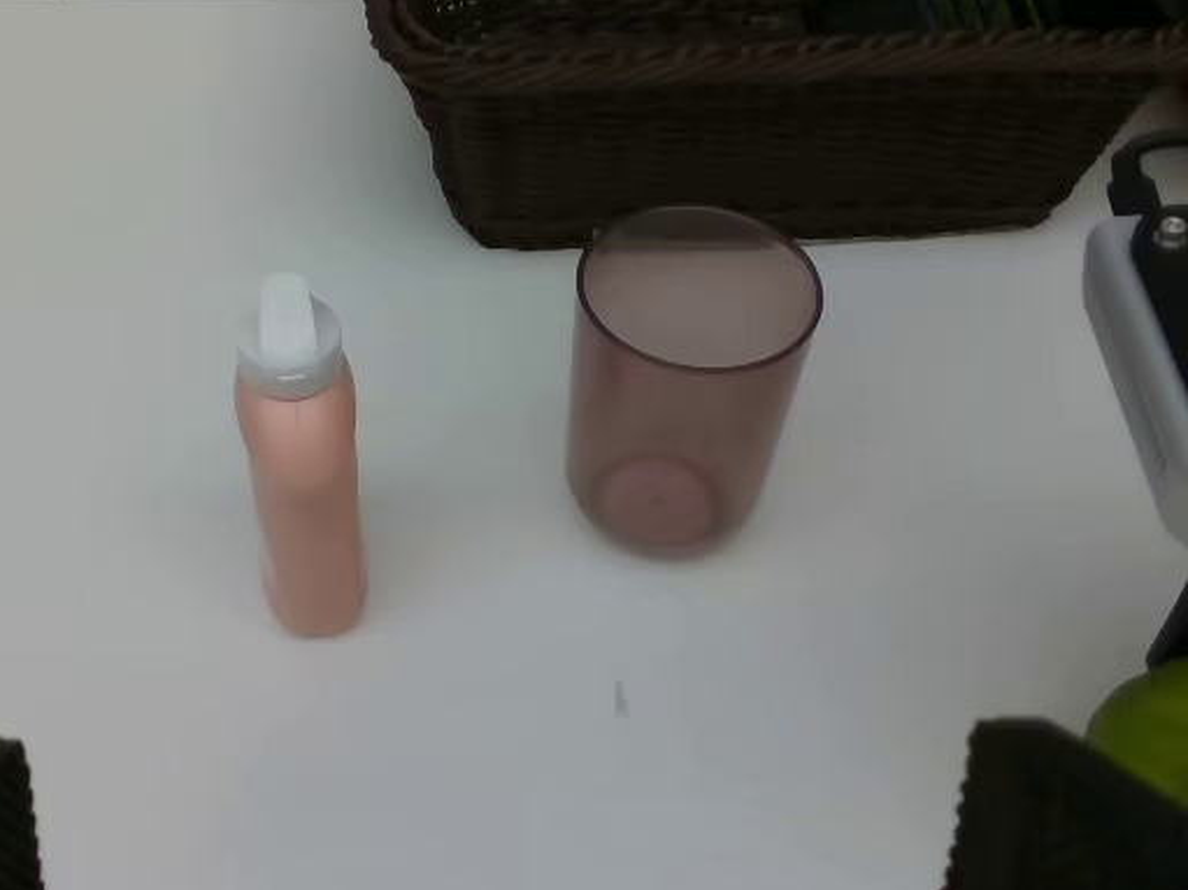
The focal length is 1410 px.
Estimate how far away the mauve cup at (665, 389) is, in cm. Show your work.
Physical size ≈ 10.7 cm
Opposite edges: (615, 537), (725, 213)
Size in the image = √((725 - 615)² + (537 - 213)²) = 342 px
Depth = focal length × physical size / size in the image = 1410 × 10.7 / 342 = 44.1 cm
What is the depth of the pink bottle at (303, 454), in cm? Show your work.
Physical size ≈ 2.9 cm
Opposite edges: (249, 458), (354, 452)
Size in the image = √((354 - 249)² + (458 - 452)²) = 105 px
Depth = focal length × physical size / size in the image = 1410 × 2.9 / 105 = 38.9 cm
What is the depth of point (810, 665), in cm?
43.4
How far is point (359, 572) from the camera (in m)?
0.43
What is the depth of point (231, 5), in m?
0.67
